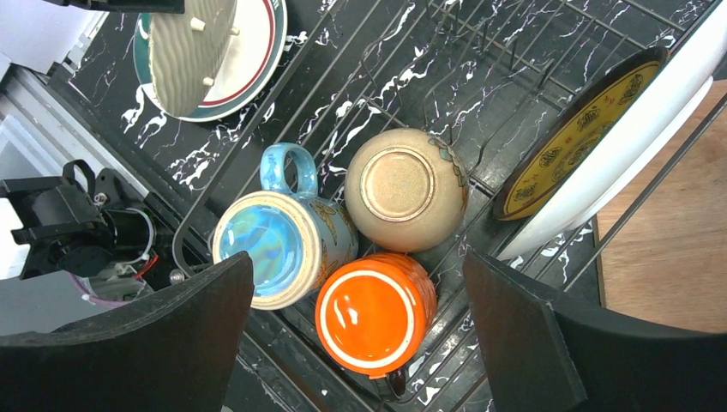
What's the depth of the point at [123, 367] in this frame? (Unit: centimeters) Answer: 6.8 cm.
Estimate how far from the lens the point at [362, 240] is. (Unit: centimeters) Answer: 37.9 cm.
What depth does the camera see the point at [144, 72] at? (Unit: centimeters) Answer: 43.4 cm.
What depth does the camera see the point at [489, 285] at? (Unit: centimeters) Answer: 11.9 cm.
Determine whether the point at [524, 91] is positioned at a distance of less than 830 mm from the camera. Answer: Yes.
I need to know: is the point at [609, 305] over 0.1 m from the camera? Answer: Yes.
